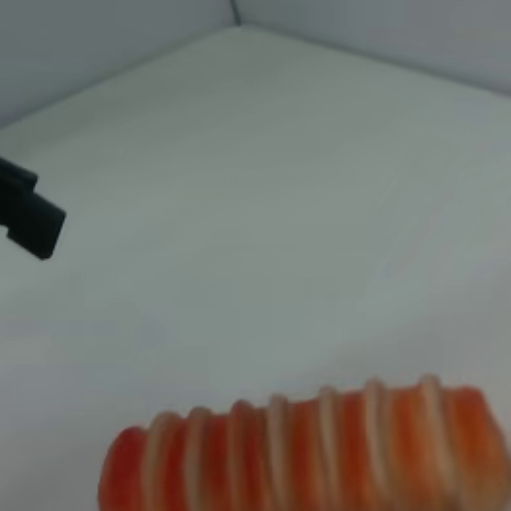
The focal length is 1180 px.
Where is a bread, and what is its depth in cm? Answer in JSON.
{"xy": [306, 472], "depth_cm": 40.4}
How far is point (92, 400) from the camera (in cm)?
54.9
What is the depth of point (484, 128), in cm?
67.9
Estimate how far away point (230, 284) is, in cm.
60.5
